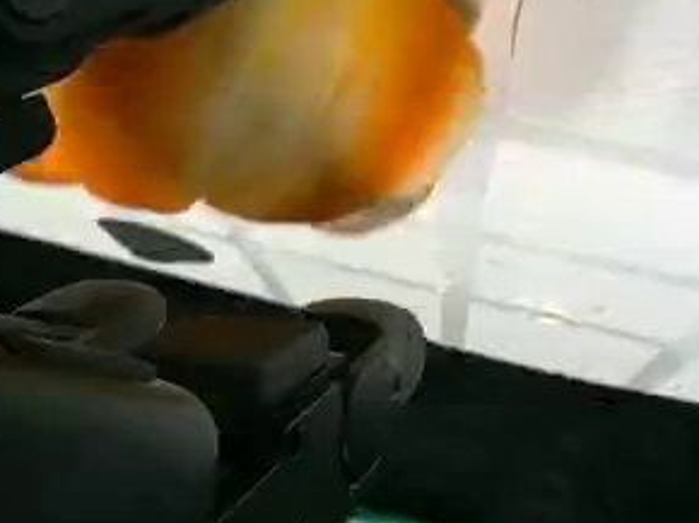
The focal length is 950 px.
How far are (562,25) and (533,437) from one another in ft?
2.164

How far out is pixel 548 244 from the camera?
0.293m

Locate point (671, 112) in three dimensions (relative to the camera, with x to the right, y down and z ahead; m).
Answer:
(0.060, -0.029, 0.185)

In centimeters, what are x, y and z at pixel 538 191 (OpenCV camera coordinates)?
(4.8, -1.8, 25.1)

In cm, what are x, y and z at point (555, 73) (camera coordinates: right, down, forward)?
(3.9, -3.6, 18.3)

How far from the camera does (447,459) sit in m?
0.786

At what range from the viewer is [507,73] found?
190mm

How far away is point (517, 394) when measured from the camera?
804 millimetres

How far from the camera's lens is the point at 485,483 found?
777mm

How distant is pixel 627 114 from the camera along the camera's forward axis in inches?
7.52

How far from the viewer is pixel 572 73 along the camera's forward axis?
18.1 cm

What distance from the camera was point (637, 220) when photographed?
251mm

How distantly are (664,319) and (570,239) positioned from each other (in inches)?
2.87

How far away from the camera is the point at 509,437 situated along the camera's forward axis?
0.791 metres
